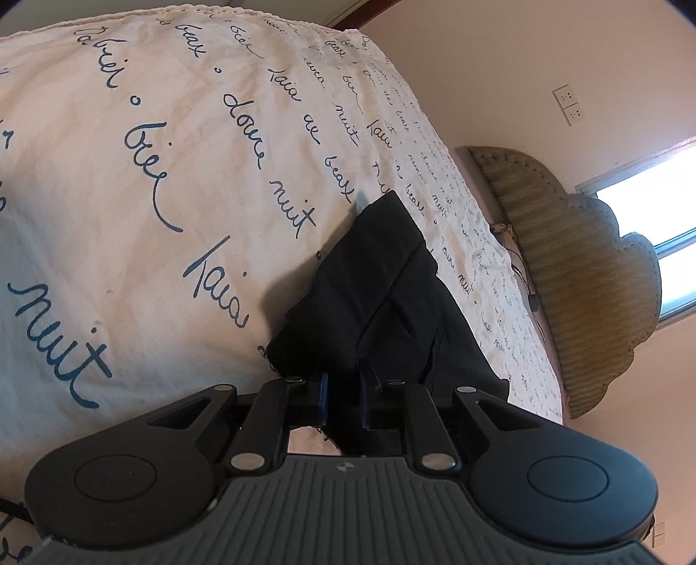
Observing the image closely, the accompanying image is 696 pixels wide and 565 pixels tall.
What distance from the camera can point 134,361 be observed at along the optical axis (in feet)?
0.306

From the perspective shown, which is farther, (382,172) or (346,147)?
(382,172)

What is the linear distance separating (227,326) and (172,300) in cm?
2.6

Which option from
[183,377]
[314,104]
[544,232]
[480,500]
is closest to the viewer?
[480,500]

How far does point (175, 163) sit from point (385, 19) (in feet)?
4.904

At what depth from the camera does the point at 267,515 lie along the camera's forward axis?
47 mm

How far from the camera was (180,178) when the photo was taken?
121 mm

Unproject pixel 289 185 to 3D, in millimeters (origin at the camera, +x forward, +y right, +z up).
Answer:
(179, -31, 60)

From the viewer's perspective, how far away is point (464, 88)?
1.144 meters

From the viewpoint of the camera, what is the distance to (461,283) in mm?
397

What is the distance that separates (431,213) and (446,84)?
117.0 centimetres

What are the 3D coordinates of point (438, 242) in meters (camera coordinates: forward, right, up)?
(0.371, 0.113, 0.055)

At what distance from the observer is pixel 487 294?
0.496 metres

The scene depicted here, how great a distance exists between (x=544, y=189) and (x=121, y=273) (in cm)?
157.9

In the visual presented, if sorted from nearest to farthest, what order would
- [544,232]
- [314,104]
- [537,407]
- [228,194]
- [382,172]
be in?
[228,194]
[314,104]
[382,172]
[537,407]
[544,232]

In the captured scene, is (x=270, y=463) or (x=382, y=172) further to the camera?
(x=382, y=172)

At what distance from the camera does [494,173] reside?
1283 millimetres

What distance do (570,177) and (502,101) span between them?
481 millimetres

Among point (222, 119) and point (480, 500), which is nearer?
point (480, 500)

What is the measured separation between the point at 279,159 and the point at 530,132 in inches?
56.67

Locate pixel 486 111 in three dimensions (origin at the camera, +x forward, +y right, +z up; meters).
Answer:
(1.167, 0.628, 0.780)

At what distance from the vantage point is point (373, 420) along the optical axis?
3.72 inches

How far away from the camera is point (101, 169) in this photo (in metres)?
0.090
